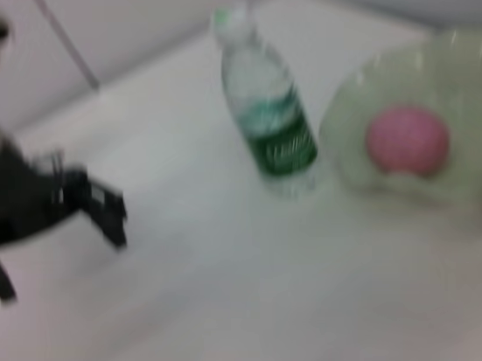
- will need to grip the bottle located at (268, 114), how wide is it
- 2.3 inches
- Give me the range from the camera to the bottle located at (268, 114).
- 16.5 inches
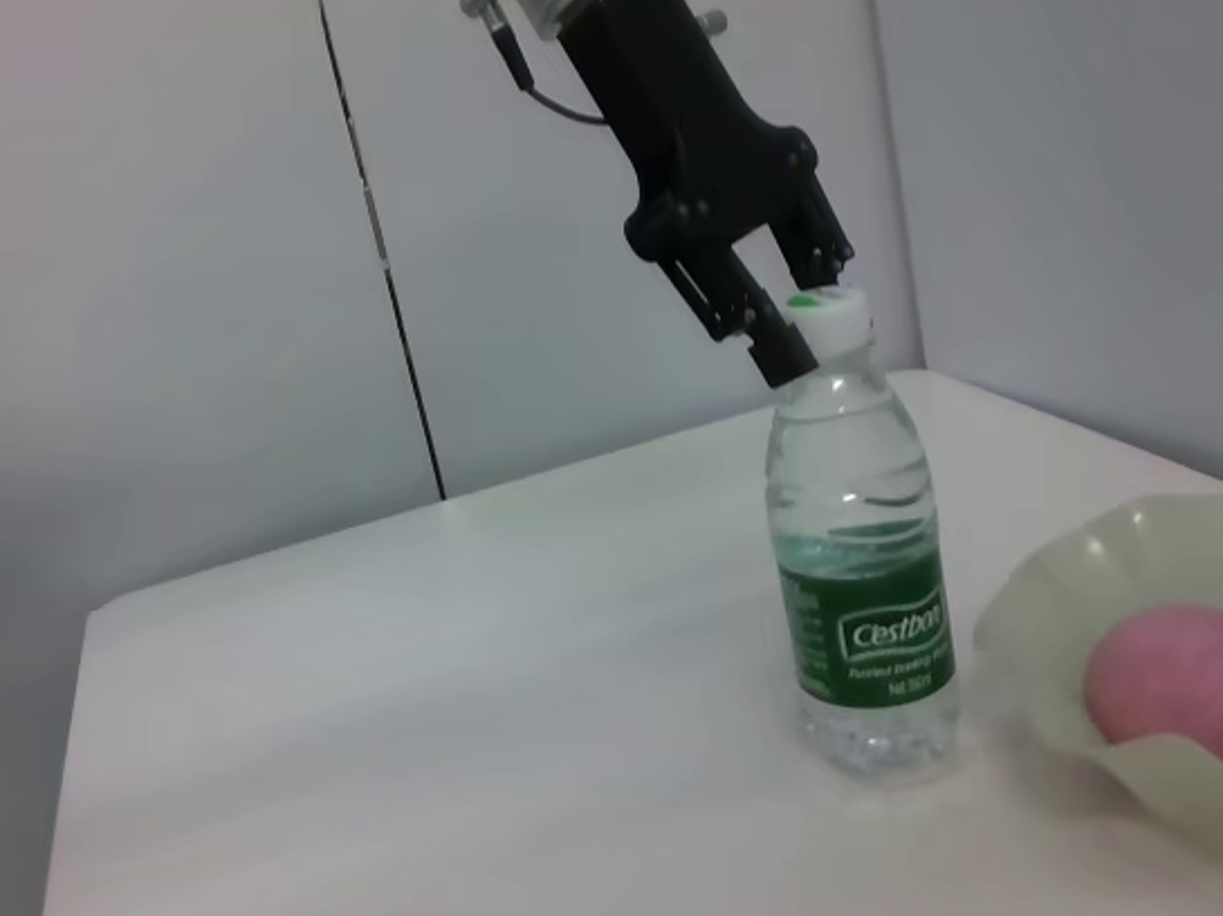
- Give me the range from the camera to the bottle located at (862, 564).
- 18.9 inches
